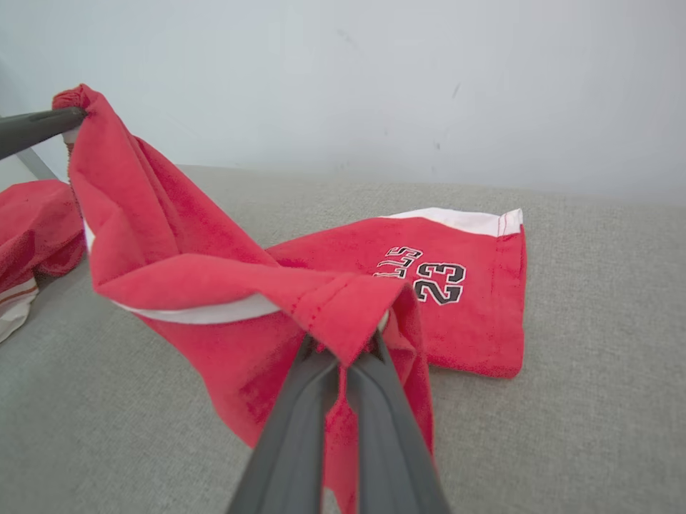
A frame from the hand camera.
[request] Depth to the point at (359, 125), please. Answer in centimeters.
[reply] 58.6
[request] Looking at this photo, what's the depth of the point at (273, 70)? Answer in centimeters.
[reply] 56.6
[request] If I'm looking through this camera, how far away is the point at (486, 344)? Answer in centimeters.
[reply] 18.9
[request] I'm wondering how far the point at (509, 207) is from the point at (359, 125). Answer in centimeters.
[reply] 35.5
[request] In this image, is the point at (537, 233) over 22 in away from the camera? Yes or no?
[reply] no
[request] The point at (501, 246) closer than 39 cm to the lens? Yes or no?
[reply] yes
